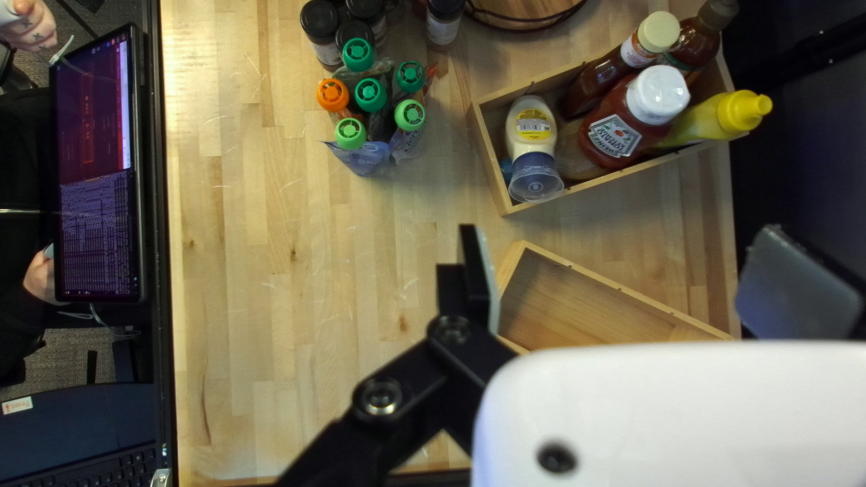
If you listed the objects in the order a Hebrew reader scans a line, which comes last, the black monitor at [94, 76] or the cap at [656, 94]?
the black monitor
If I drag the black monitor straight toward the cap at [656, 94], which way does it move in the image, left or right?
right
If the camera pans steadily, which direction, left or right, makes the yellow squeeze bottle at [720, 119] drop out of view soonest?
left
